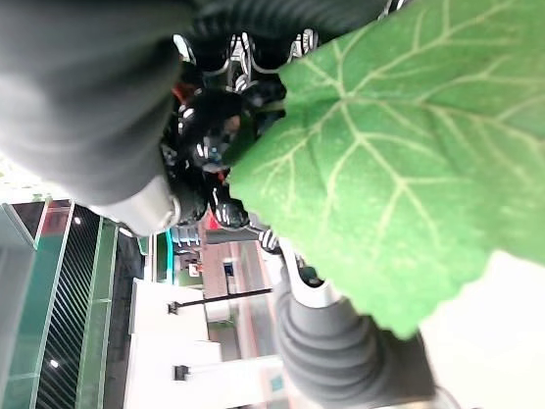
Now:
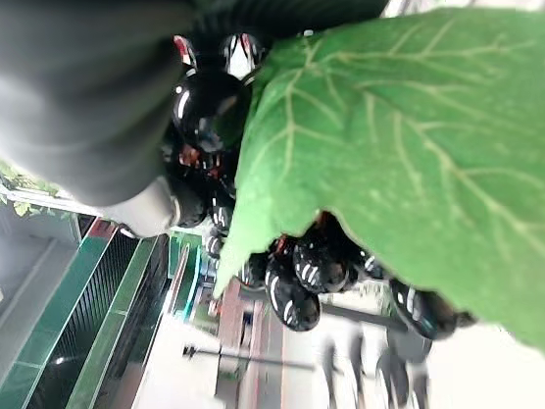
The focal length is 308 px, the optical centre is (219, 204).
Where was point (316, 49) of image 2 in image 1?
moved
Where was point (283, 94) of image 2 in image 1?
moved
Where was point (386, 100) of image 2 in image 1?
moved
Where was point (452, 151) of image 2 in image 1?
moved
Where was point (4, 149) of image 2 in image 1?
on the gripper
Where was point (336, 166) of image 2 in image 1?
moved
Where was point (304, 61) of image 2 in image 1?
moved
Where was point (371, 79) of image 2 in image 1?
moved
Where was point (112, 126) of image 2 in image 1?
on the gripper
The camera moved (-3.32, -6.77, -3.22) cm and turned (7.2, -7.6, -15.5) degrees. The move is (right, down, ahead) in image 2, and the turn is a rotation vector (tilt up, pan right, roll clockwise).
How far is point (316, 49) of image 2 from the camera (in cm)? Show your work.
Match in image 1: it moved, so can't triangulate
Estimated depth ≈ 6.9 cm
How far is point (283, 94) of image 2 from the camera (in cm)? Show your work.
Match in image 1: it moved, so can't triangulate
Estimated depth ≈ 7.0 cm
